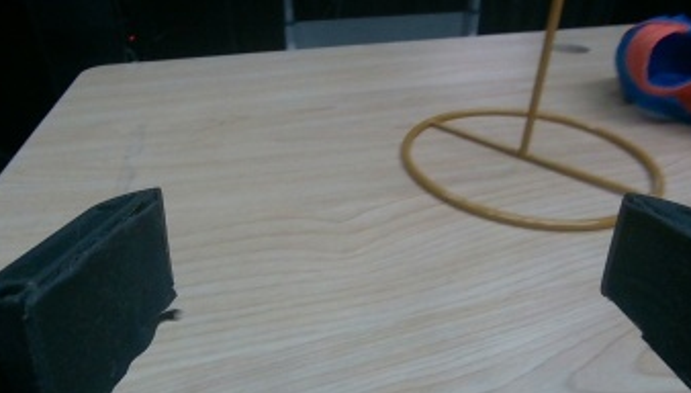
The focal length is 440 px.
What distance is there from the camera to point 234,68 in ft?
1.569

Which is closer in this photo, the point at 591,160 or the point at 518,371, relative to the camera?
the point at 518,371

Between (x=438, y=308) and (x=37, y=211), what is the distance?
0.225 metres

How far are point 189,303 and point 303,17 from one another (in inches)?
70.53

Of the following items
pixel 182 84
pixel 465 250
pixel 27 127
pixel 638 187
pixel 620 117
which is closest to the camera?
pixel 465 250

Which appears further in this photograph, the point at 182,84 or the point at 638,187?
the point at 182,84

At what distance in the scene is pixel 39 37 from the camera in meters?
1.121

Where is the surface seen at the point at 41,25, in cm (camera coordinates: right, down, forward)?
(-79.4, -44.7, 114.1)

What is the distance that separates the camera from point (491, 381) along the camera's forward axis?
155 mm

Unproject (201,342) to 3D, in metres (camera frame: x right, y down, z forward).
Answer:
(-0.055, 0.056, 0.170)

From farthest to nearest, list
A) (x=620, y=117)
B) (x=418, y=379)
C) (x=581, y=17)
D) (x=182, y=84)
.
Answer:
(x=581, y=17) > (x=182, y=84) > (x=620, y=117) > (x=418, y=379)

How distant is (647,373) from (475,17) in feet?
6.033

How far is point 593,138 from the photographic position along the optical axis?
32.0 cm

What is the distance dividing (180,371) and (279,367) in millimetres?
35

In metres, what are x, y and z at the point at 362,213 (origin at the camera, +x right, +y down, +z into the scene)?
(0.010, 0.009, 0.243)

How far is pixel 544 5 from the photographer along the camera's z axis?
2.268 meters

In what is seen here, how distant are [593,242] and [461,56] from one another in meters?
0.340

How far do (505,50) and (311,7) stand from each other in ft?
4.820

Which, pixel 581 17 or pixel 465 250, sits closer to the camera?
pixel 465 250

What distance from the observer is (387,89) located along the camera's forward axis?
41.3cm

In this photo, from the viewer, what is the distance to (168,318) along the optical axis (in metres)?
0.180

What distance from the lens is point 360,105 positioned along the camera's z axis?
38.0cm

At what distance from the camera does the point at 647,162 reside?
11.10 inches
